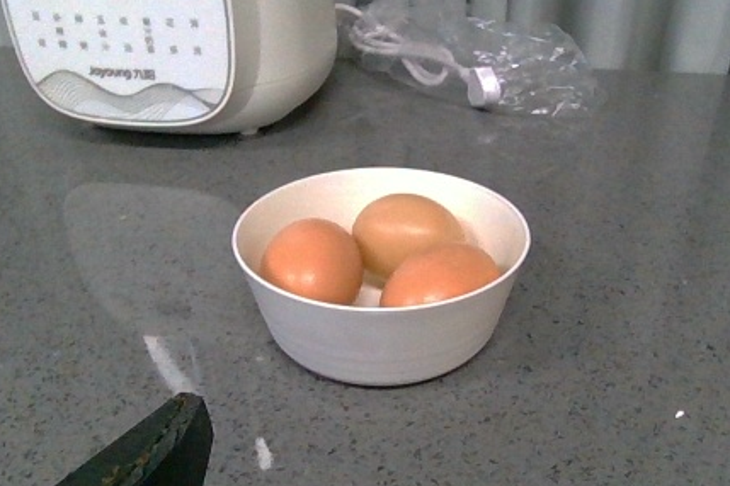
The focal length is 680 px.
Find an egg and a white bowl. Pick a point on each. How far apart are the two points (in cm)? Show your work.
Egg: at (312, 262), depth ≈ 26.7 cm
White bowl: at (361, 344), depth ≈ 24.0 cm
Difference in the image plane ≈ 3.6 cm
Depth difference = 26.7 − 24.0 = 2.7 cm
Distance = √(difference in the image plane² + depth difference²) = √(3.6² + 2.7²) = 4.5 cm
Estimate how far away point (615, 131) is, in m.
0.524
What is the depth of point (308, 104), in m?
0.565
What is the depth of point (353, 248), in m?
0.284
